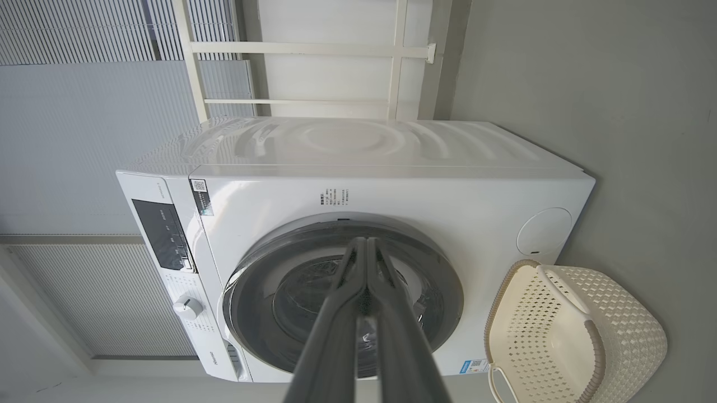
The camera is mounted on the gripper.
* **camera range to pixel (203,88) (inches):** 41.4
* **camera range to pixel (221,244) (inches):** 18.9
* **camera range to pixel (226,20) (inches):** 41.6
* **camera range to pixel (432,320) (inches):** 21.2
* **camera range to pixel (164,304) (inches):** 64.8
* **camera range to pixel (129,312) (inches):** 65.7
